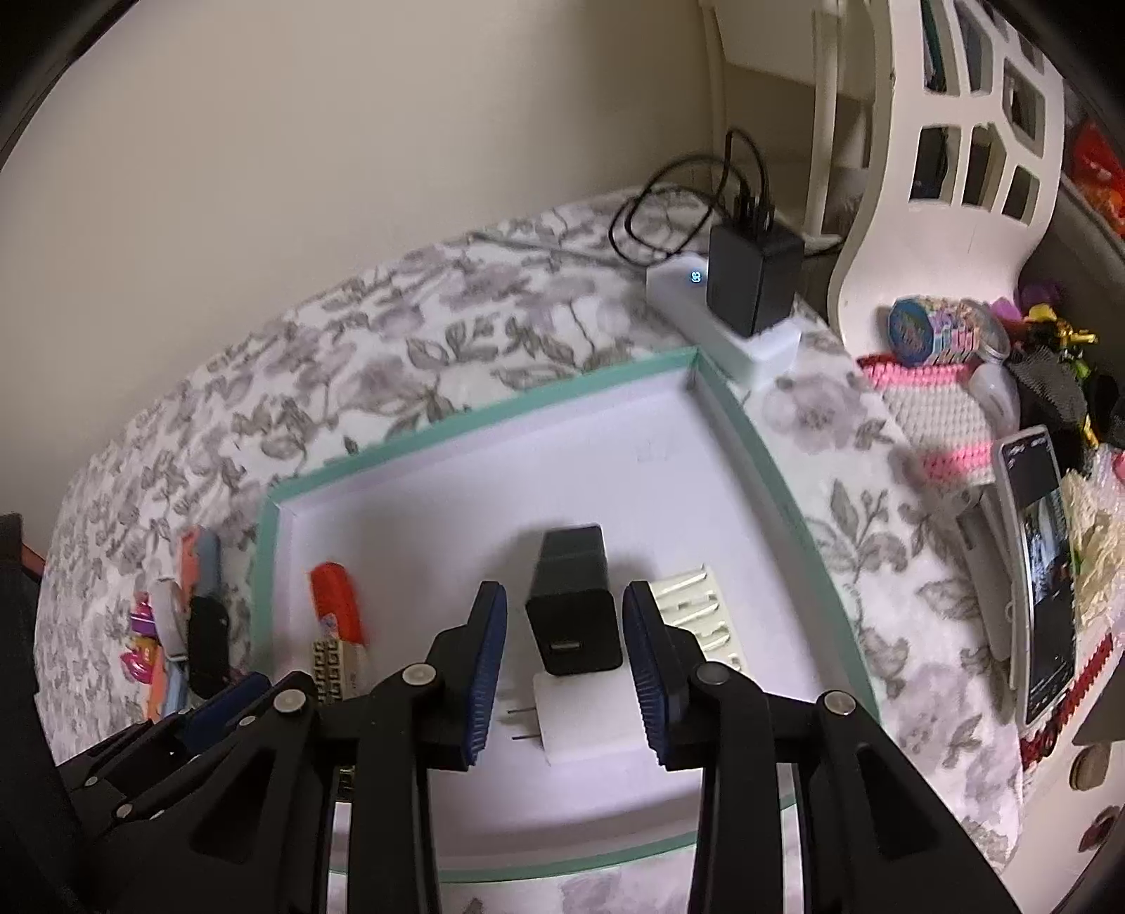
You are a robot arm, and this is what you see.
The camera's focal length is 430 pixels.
Edge to edge, how wide is the black charger block at (574, 612)? Tell me briefly.
That'd be about 3.0 cm.
How far do you reckon the white plug adapter at (556, 725) is from the black charger block at (574, 612)? Tell me briefly.
Approximately 5.0 cm.
